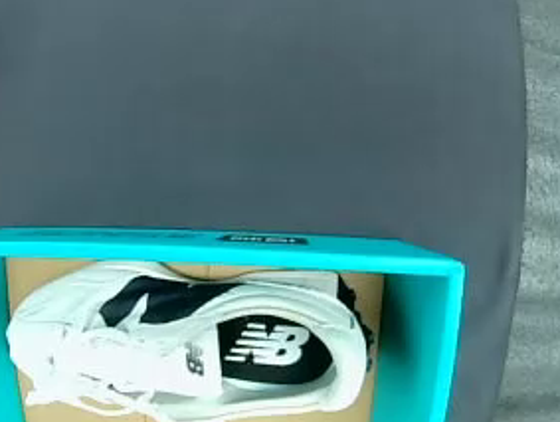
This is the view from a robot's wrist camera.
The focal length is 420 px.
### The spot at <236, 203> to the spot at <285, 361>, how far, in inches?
about 5.2 in

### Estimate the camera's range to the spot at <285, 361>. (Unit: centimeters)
about 27.9 cm

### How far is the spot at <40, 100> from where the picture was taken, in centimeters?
about 34.5 cm

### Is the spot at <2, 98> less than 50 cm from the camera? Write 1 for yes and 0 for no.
1

